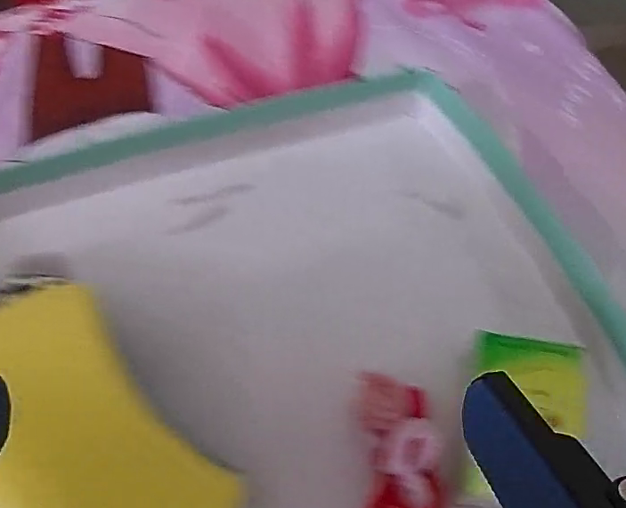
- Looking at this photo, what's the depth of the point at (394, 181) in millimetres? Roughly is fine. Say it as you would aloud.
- Two hundred seventy-five millimetres.
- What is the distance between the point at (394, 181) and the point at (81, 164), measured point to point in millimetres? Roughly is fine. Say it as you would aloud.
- One hundred fifty-four millimetres.
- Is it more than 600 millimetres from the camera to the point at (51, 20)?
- No.
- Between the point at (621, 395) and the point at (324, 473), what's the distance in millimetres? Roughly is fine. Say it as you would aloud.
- One hundred thirty-four millimetres.
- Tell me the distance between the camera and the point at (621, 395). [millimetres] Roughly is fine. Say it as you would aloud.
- Two hundred nine millimetres.
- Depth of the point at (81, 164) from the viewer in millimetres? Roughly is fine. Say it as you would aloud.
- Two hundred thirty-nine millimetres.
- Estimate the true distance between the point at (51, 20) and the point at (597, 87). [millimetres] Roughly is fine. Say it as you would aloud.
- Four hundred six millimetres.
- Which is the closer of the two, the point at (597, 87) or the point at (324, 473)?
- The point at (324, 473).
